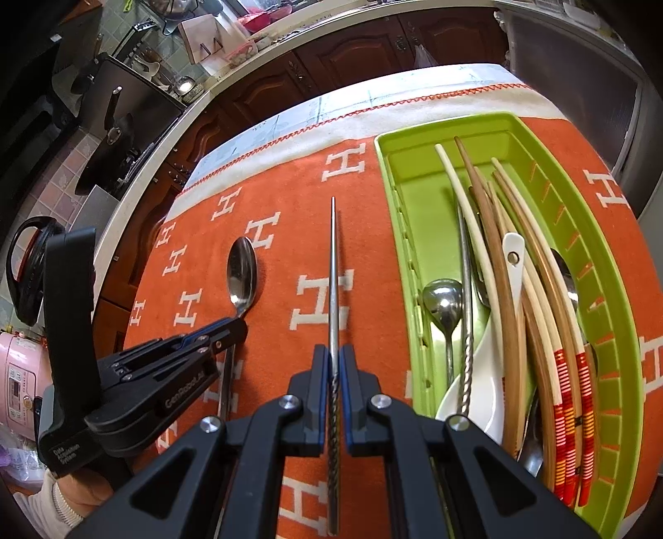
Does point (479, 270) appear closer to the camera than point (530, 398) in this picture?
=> no
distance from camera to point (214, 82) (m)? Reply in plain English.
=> 0.737m.
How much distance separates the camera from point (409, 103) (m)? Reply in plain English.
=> Estimated at 0.245m.
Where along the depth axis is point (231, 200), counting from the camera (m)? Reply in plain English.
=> It's roughly 0.311m from the lens.
